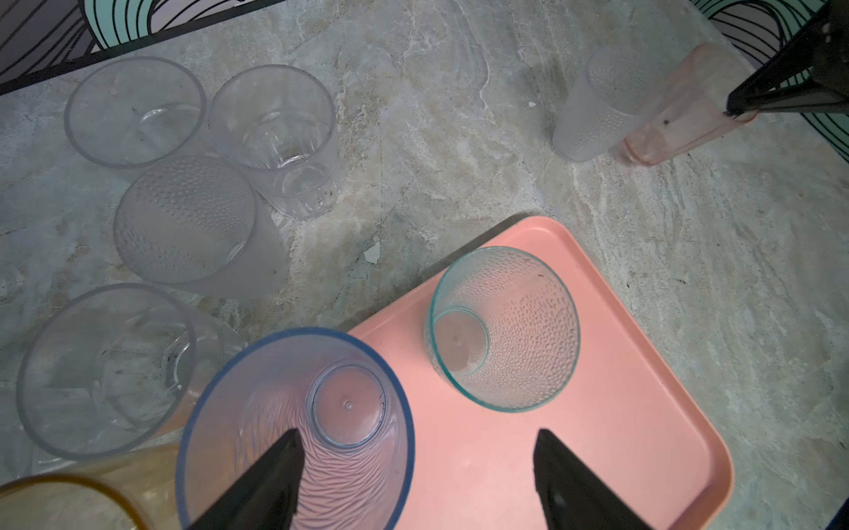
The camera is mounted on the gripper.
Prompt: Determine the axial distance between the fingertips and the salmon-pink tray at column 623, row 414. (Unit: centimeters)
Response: The salmon-pink tray at column 623, row 414 is 11.6 centimeters ahead.

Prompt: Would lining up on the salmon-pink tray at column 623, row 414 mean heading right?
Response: yes

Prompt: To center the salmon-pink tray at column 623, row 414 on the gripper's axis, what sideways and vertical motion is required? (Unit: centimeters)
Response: Move 17.9 centimeters to the right and 13.5 centimeters down.

